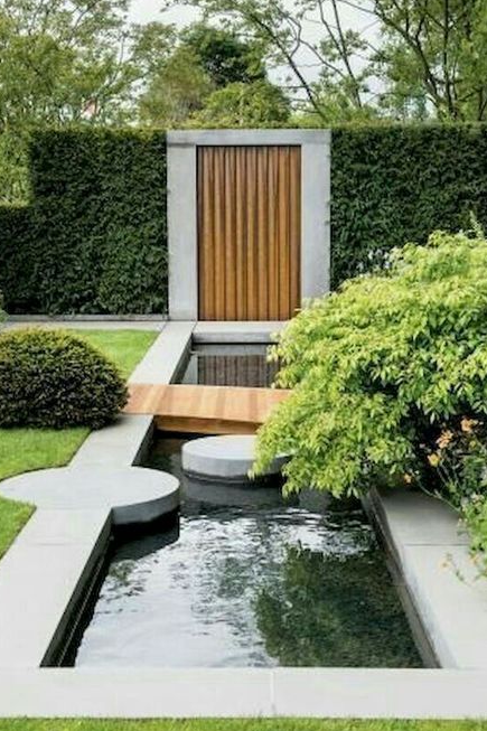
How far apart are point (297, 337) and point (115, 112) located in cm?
1827

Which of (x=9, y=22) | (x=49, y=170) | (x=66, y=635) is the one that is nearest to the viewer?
(x=66, y=635)

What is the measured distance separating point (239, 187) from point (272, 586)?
32.3 feet

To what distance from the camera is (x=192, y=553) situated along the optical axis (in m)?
5.26

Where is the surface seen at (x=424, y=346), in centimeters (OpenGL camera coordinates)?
(91, 10, -531)

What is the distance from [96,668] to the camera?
359 cm

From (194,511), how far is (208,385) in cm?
377

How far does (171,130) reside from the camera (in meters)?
14.0

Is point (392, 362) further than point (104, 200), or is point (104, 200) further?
point (104, 200)

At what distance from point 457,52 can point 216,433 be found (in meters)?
12.5

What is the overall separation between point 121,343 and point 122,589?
7.02 m

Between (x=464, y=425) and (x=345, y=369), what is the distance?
0.77 m

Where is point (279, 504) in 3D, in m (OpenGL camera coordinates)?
(0.21, -0.81, -6.16)

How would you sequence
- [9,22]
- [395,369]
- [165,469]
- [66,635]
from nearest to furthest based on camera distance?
[66,635] → [395,369] → [165,469] → [9,22]

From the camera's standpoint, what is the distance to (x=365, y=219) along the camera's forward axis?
13.8 m

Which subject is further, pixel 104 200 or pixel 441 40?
pixel 441 40

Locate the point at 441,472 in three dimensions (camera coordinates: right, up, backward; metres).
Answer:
(1.03, -0.56, -5.50)

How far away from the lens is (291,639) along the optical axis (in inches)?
168

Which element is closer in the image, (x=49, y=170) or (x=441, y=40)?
(x=49, y=170)

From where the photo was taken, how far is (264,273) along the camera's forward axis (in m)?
14.1

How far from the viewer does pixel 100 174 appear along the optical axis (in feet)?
45.4

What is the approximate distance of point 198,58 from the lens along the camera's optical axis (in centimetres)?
2824

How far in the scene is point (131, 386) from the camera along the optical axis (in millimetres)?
8829
